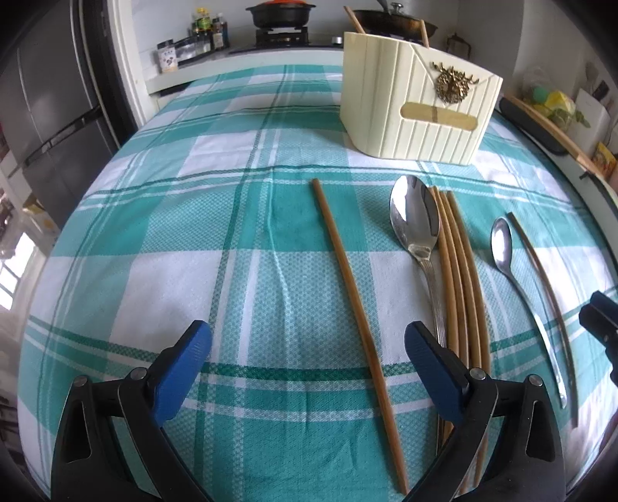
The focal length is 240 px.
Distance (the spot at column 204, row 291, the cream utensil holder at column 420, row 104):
9.3 inches
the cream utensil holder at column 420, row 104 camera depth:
6.7 inches
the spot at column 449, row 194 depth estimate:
7.4 inches
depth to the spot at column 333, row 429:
3.8 inches
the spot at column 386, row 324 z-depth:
5.0 inches
